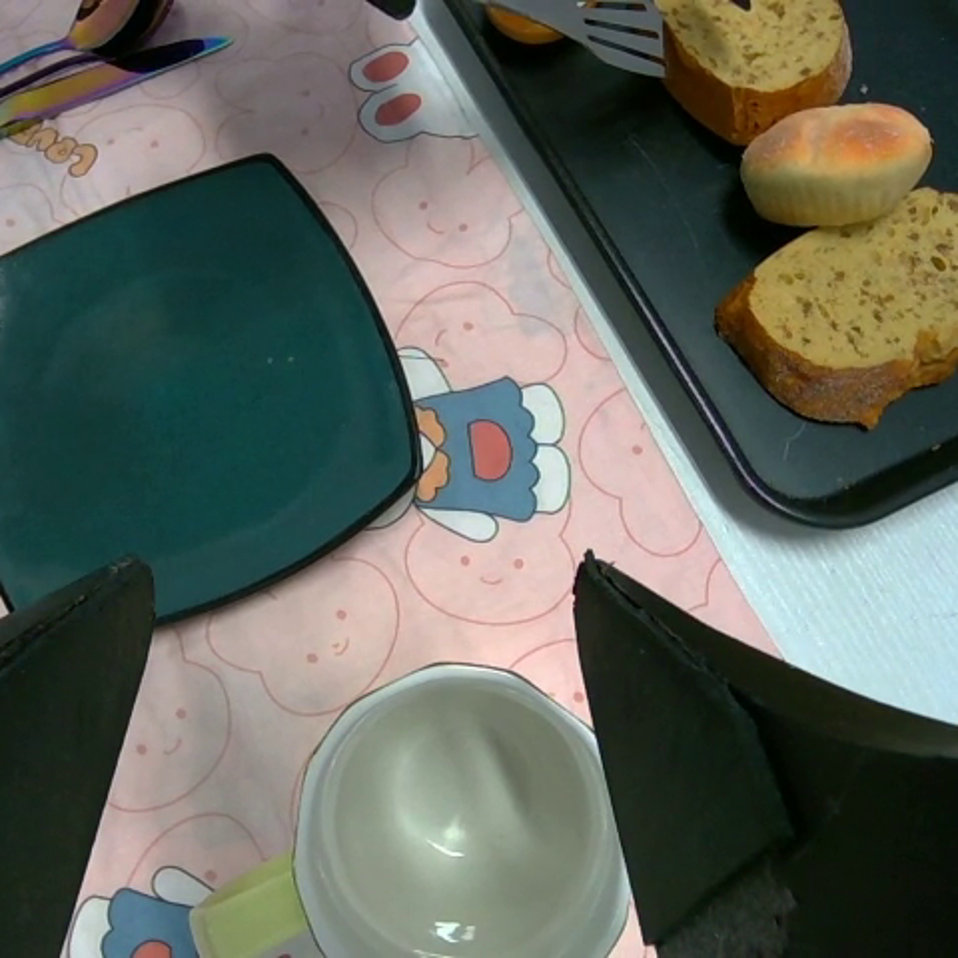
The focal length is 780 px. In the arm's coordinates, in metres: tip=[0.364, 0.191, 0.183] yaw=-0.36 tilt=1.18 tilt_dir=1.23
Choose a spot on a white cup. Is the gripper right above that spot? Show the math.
White cup: at (460, 833)
Where the gripper would land: (401, 655)
Error right in the picture ~ 0.023 m
Error up in the picture ~ -0.063 m
Picture right, in the arm's axes = (cos(yaw), sin(yaw)) = (cos(-0.36), sin(-0.36)) = (0.936, -0.352)
Picture up, in the arm's axes = (-sin(yaw), cos(yaw)) = (0.352, 0.936)
Move = error right * picture right + error up * picture up = 0.023 * (0.936, -0.352) + (-0.063) * (0.352, 0.936) = (-0.001, -0.067) m
Goal = tip + move = (0.364, 0.191) + (-0.001, -0.067) = (0.363, 0.124) m
Length of the move = sqrt((-0.001)**2 + (-0.067)**2) = 0.067 m
Lined up (within 0.02 m)? 0.067 >= 0.02, so no
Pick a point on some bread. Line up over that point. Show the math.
Bread: at (855, 318)
Where the gripper would land: (401, 655)
Error right in the picture ~ 0.181 m
Error up in the picture ~ 0.128 m
Picture right, in the arm's axes = (cos(yaw), sin(yaw)) = (cos(-0.36), sin(-0.36)) = (0.936, -0.352)
Picture up, in the arm's axes = (-sin(yaw), cos(yaw)) = (0.352, 0.936)
Move = error right * picture right + error up * picture up = 0.181 * (0.936, -0.352) + 0.128 * (0.352, 0.936) = (0.214, 0.056) m
Goal = tip + move = (0.364, 0.191) + (0.214, 0.056) = (0.578, 0.247) m
Length of the move = sqrt(0.214**2 + 0.056**2) = 0.221 m
Lined up before moving (within 0.02 m)? 0.221 >= 0.02, so no
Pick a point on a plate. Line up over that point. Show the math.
Plate: at (170, 390)
Where the gripper would land: (401, 655)
Error right in the picture ~ -0.098 m
Error up in the picture ~ 0.109 m
Picture right, in the arm's axes = (cos(yaw), sin(yaw)) = (cos(-0.36), sin(-0.36)) = (0.936, -0.352)
Picture up, in the arm's axes = (-sin(yaw), cos(yaw)) = (0.352, 0.936)
Move = error right * picture right + error up * picture up = -0.098 * (0.936, -0.352) + 0.109 * (0.352, 0.936) = (-0.053, 0.137) m
Goal = tip + move = (0.364, 0.191) + (-0.053, 0.137) = (0.311, 0.328) m
Length of the move = sqrt((-0.053)**2 + 0.137**2) = 0.147 m
Lined up before moving (within 0.02 m)? 0.147 >= 0.02, so no
